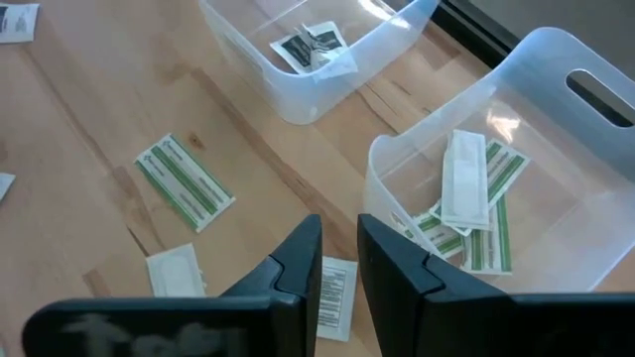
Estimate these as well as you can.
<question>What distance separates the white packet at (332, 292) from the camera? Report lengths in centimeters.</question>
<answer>24.0 cm</answer>
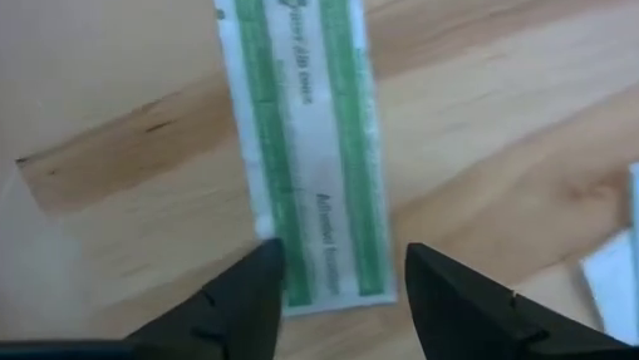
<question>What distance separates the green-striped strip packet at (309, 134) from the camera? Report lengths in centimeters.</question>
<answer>10.4 cm</answer>
